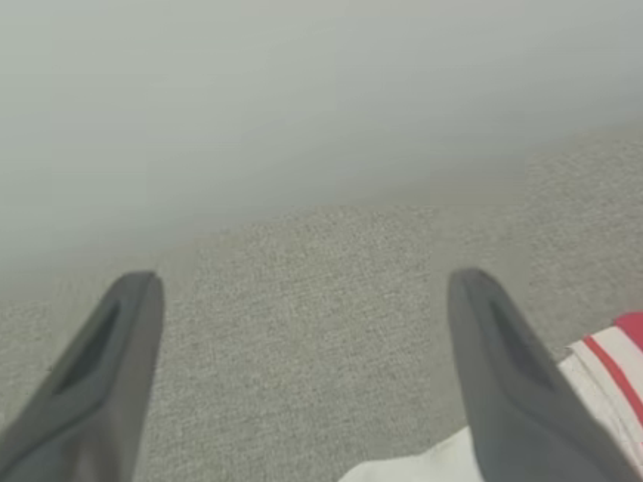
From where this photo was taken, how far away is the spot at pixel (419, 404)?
25.3 cm

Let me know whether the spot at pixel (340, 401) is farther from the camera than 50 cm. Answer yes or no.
no

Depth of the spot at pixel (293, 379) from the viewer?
27.2 cm

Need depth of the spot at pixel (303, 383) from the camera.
27.0 cm

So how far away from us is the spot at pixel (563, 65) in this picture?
49.7 cm

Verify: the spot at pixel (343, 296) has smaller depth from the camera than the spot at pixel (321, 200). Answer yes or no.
yes

